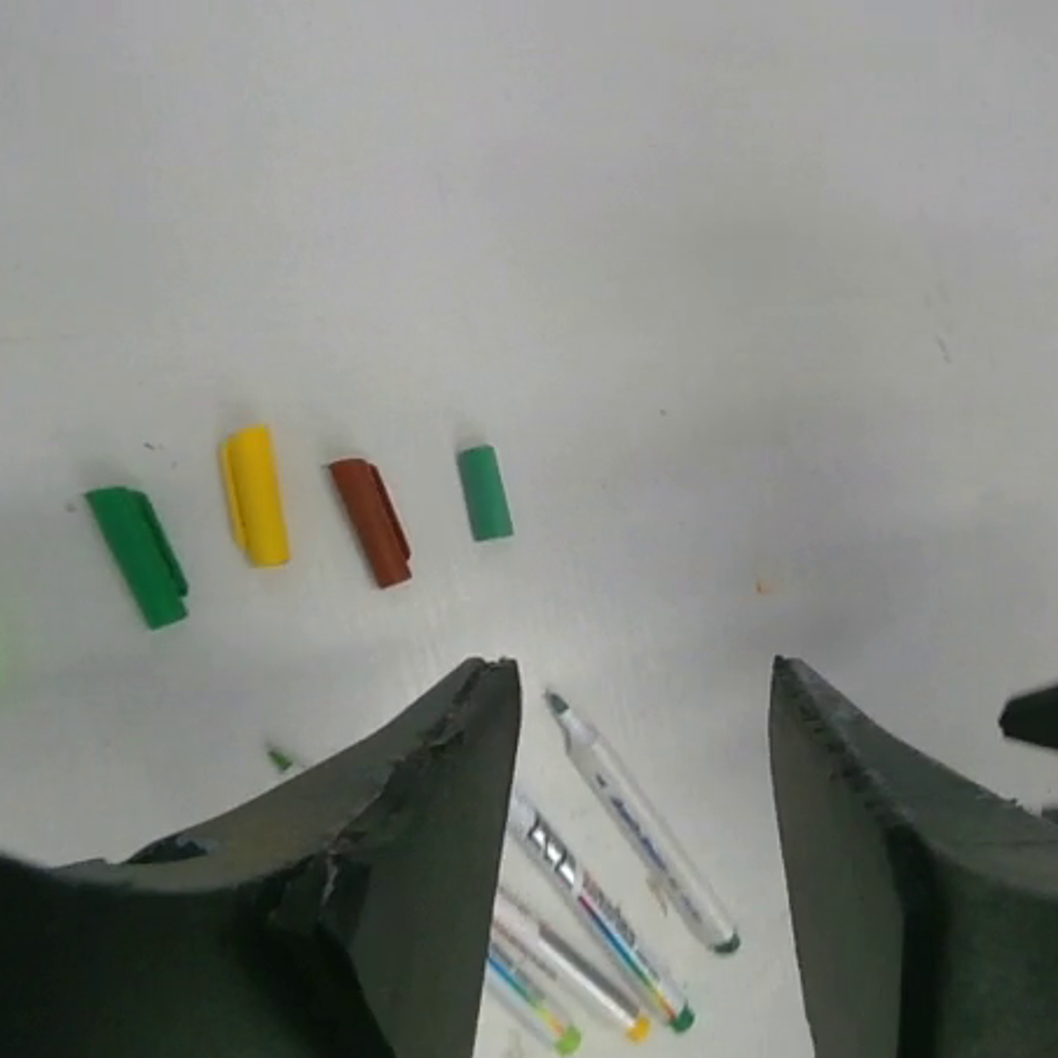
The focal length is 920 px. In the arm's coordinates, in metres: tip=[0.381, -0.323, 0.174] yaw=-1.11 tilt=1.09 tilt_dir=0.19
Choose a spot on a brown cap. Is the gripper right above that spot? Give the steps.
Brown cap: at (361, 488)
Spot straight below the gripper: (413, 691)
Offset right in the image: about -0.021 m
Offset up in the image: about 0.063 m
Image right, in the arm's axes = (cos(yaw), sin(yaw)) = (cos(-1.11), sin(-1.11)) = (0.445, -0.896)
Image up, in the arm's axes = (-sin(yaw), cos(yaw)) = (0.896, 0.445)
Move = offset right * image right + offset up * image up = -0.021 * (0.445, -0.896) + 0.063 * (0.896, 0.445) = (0.047, 0.047) m
New position = tip + move = (0.381, -0.323) + (0.047, 0.047) = (0.428, -0.276) m
Length of the move = sqrt(0.047^2 + 0.047^2) = 0.066 m
Lined up (within 0.02 m)? 0.066 >= 0.02, so no
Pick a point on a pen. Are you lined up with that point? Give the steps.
Pen: at (672, 874)
Spot straight below the gripper: (413, 691)
Offset right in the image: about 0.093 m
Offset up in the image: about -0.062 m
Image right, in the arm's axes = (cos(yaw), sin(yaw)) = (cos(-1.11), sin(-1.11)) = (0.445, -0.896)
Image up, in the arm's axes = (-sin(yaw), cos(yaw)) = (0.896, 0.445)
Move = offset right * image right + offset up * image up = 0.093 * (0.445, -0.896) + (-0.062) * (0.896, 0.445) = (-0.014, -0.111) m
New position = tip + move = (0.381, -0.323) + (-0.014, -0.111) = (0.367, -0.434) m
Length of the move = sqrt((-0.014)^2 + (-0.111)^2) = 0.112 m
Lined up (within 0.02 m)? 0.112 >= 0.02, so no
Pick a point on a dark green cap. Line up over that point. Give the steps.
Dark green cap: at (132, 530)
Spot straight below the gripper: (413, 691)
Offset right in the image: about -0.083 m
Offset up in the image: about 0.044 m
Image right, in the arm's axes = (cos(yaw), sin(yaw)) = (cos(-1.11), sin(-1.11)) = (0.445, -0.896)
Image up, in the arm's axes = (-sin(yaw), cos(yaw)) = (0.896, 0.445)
Move = offset right * image right + offset up * image up = -0.083 * (0.445, -0.896) + 0.044 * (0.896, 0.445) = (0.002, 0.094) m
New position = tip + move = (0.381, -0.323) + (0.002, 0.094) = (0.383, -0.229) m
Length of the move = sqrt(0.002^2 + 0.094^2) = 0.094 m
Lined up before the move (within 0.02 m)? 0.094 >= 0.02, so no
